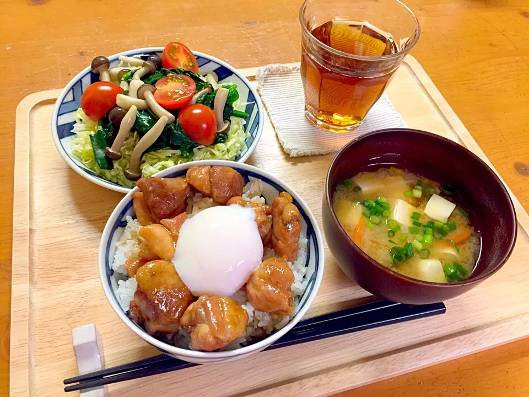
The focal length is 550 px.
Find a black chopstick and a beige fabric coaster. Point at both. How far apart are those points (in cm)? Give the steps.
Black chopstick: at (290, 339), depth: about 27.1 cm
Beige fabric coaster: at (296, 122), depth: about 38.7 cm
Gap across the image: about 12.3 cm
Depth gap = 38.7 - 27.1 = 11.6 cm
Total distance = sqrt(gap across the image^2 + depth gap^2) = sqrt(12.3^2 + 11.6^2) = 16.9 cm
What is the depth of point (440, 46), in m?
0.492
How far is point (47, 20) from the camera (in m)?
0.464
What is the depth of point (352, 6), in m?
0.384
